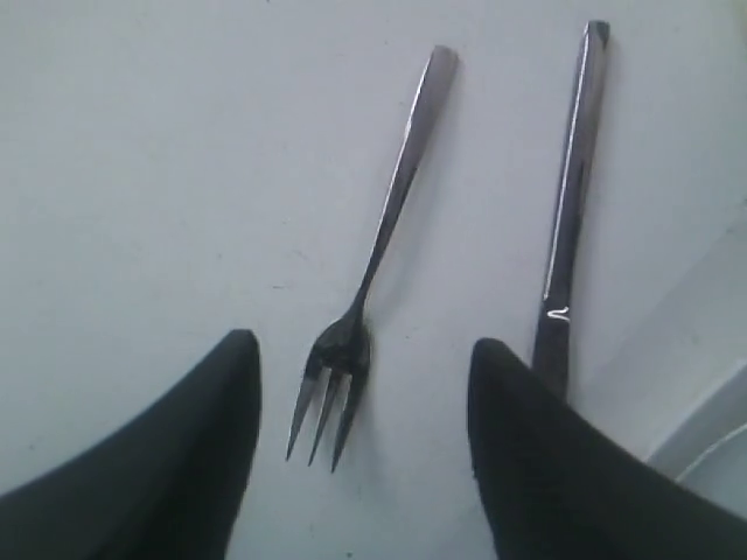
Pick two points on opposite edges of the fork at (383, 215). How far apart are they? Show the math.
Physical span ~ 16.9 cm
Opposite edges: (309, 463), (433, 49)
Span in the image = sqrt((433 - 309)**2 + (463 - 49)**2) = 432 px
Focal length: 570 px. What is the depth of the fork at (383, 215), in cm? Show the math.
Depth = focal length * physical span / span in the image = 570 * 16.9 / 432 = 22.3 cm
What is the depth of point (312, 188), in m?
0.229
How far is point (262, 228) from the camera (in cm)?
22.7
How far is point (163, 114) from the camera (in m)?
0.226
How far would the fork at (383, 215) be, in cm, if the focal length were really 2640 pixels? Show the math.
Depth = focal length * physical span / span in the image = 2640 * 16.9 / 432 = 103.3 cm
